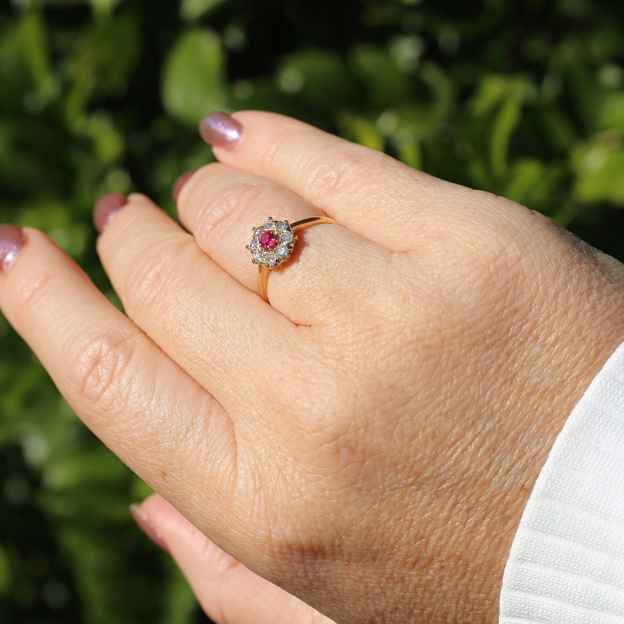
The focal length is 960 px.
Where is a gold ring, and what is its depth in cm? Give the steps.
Position in the image: (277, 245)
Edge pixels: (258, 289), (310, 216)
Apparent size = sqrt((310 - 258)**2 + (289 - 216)**2) = 90 px
Real size ~ 2.1 cm
Depth = focal length * real size / apparent size = 960 * 2.1 / 90 = 22.4 cm
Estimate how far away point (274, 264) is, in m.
0.224
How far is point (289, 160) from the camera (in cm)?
24.8
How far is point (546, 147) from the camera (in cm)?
27.8
